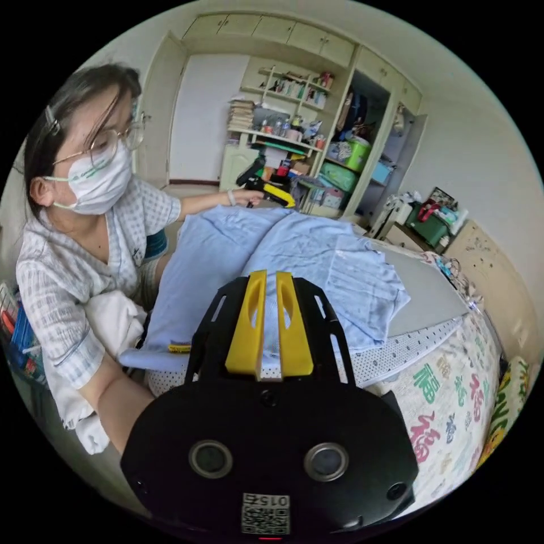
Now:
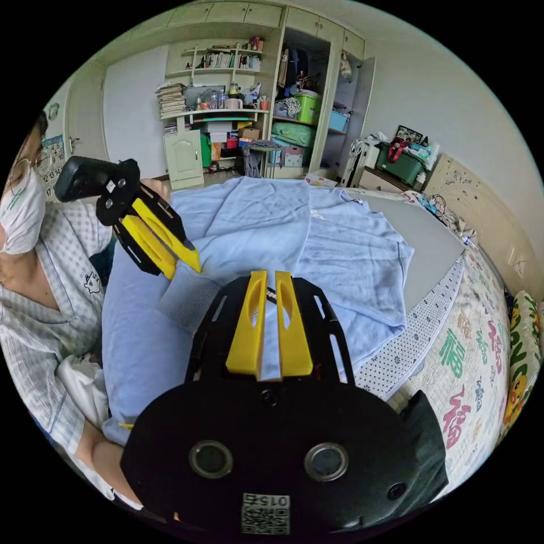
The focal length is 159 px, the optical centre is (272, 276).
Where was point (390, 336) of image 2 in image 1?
[372, 345]
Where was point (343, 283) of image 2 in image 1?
[348, 303]
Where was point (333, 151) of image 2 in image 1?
[370, 201]
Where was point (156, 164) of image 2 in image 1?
[211, 168]
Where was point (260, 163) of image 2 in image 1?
[303, 197]
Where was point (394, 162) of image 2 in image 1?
[422, 222]
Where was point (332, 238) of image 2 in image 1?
[348, 274]
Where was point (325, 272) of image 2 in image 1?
[338, 293]
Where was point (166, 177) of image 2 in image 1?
[217, 183]
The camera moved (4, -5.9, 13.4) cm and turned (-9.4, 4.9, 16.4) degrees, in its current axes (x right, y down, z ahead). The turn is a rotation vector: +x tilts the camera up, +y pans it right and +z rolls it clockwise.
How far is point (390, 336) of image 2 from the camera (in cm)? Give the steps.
Same point in image 1: (372, 345)
Lens distortion: too large to triangulate
Depth by eye ~ 20.4 cm
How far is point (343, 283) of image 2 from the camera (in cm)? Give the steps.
Same point in image 1: (348, 303)
Lens distortion: small
With the camera's turn undone = (348, 303) rotated by (9.4, -4.9, -16.4) degrees = (332, 257)
Disparity in y = 257 - 283 = -26 px
Pixels from centre = 257 - 276 = -19 px
Depth = (focal length * move down - pixels from centre * move ahead) / disparity = (159 * (-5.9) - (-19) * 13.4) / (-26) = (-938.1 - (-254.6)) / (-26) = -683.5 / (-26) = 26.3 cm
